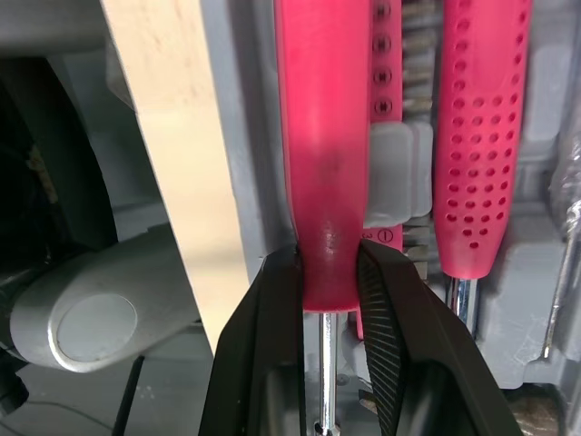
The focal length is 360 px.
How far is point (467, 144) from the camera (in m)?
0.097
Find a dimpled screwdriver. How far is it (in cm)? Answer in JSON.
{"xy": [485, 43], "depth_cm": 8.7}
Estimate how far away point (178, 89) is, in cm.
12.1
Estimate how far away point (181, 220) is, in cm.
14.2
